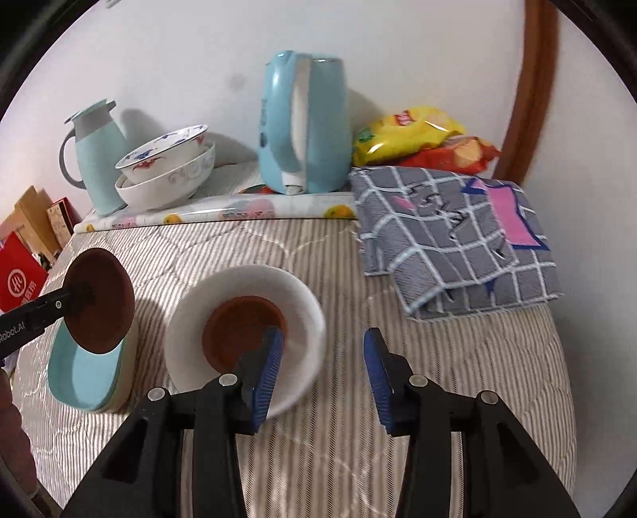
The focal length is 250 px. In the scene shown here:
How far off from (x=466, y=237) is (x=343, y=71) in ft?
0.868

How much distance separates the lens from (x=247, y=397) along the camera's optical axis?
2.80 inches

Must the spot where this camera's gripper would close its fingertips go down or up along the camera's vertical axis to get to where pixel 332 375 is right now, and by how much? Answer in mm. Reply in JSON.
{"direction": "down", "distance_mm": 52}

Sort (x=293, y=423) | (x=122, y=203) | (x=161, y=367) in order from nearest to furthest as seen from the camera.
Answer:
(x=293, y=423), (x=161, y=367), (x=122, y=203)

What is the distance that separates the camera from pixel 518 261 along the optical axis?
0.747 ft

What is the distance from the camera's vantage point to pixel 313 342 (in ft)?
0.528

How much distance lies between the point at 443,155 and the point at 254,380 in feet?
1.147

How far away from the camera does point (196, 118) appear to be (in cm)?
36.7

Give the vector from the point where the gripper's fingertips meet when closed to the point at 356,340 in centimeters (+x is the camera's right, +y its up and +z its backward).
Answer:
(2.9, -2.6, -8.9)

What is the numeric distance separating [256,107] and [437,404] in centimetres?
48.6

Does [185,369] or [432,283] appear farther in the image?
[432,283]

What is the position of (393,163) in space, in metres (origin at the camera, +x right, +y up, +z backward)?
(0.110, 0.170, -0.348)

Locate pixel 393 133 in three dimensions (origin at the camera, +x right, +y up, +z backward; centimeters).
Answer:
(10.7, 21.0, -31.8)

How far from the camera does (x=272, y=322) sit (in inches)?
7.49

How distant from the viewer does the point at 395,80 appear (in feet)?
1.050

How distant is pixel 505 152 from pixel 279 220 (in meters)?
0.498

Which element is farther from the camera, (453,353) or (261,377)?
(453,353)

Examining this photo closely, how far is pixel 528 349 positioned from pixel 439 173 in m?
0.238

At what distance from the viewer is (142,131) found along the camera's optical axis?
0.362m

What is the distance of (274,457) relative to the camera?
5.99 inches

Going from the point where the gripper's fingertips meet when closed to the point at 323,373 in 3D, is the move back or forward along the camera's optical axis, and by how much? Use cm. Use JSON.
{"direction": "forward", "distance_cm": 6.9}

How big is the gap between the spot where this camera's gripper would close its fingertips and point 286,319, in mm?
69

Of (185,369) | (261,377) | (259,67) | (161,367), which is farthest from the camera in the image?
(259,67)

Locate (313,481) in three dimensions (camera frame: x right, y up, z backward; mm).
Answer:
(-8, -163, -140)

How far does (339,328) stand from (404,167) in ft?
0.666

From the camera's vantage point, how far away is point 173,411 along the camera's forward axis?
0.062 metres

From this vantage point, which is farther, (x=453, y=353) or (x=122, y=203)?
(x=122, y=203)
